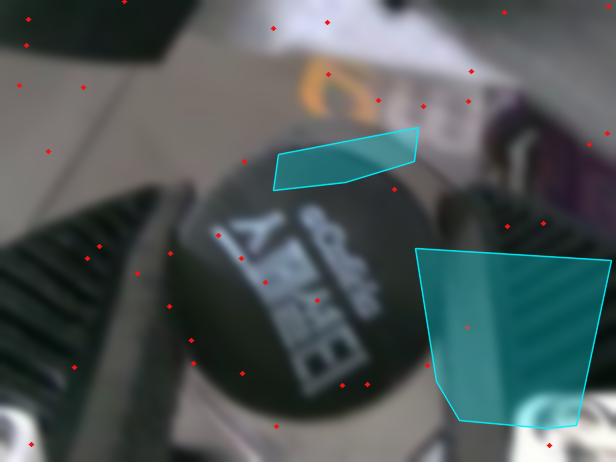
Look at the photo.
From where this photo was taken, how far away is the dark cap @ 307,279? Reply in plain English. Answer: Roughly 0.103 m from the viewpoint.
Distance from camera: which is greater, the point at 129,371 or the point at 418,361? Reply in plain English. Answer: My answer is the point at 418,361.
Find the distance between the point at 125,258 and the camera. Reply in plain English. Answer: Close to 0.103 m.
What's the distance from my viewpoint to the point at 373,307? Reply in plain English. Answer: 0.102 m or so.
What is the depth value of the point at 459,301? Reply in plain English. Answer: Somewhere near 0.089 m.
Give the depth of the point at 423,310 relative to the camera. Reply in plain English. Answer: About 0.102 m from the camera.
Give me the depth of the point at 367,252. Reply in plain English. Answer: Close to 0.102 m.
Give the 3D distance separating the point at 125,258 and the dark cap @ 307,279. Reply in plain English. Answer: approx 0.024 m
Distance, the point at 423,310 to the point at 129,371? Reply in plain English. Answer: 0.039 m or so.
